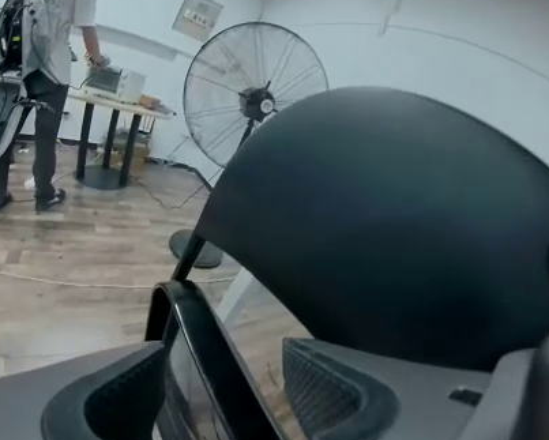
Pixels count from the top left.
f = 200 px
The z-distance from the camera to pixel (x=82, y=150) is 4.1 ft.
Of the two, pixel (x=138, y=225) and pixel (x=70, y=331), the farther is pixel (x=138, y=225).
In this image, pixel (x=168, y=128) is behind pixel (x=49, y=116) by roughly 5.8 ft.
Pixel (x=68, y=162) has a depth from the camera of 4.7 ft.
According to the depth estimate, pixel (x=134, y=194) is 5.3 ft from the camera.
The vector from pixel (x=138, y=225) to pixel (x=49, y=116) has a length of 3.0 ft.
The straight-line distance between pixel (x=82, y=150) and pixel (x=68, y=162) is 1.6 ft.
